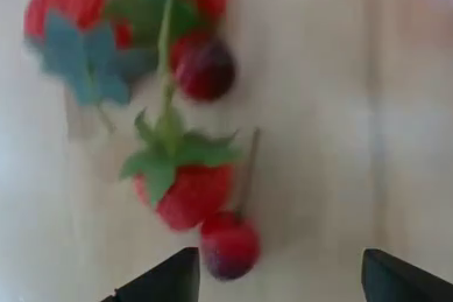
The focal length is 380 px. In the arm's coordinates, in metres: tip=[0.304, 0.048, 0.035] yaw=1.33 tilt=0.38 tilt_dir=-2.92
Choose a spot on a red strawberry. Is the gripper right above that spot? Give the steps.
Red strawberry: at (196, 196)
Spot straight below the gripper: (291, 248)
Offset right in the image ≈ -0.030 m
Offset up in the image ≈ 0.020 m
Image right, in the arm's axes = (cos(yaw), sin(yaw)) = (cos(1.33), sin(1.33)) = (0.238, 0.971)
Image up, in the arm's axes = (-sin(yaw), cos(yaw)) = (-0.971, 0.238)
Move = offset right × image right + offset up × image up = -0.030 × (0.238, 0.971) + 0.020 × (-0.971, 0.238) = (-0.027, -0.024) m
Target = tip + move = (0.304, 0.048) + (-0.027, -0.024) = (0.277, 0.024) m
Length of the move = √((-0.027)² + (-0.024)²) = 0.036 m
Lined up (within 0.02 m)? 0.036 ≥ 0.02, so no
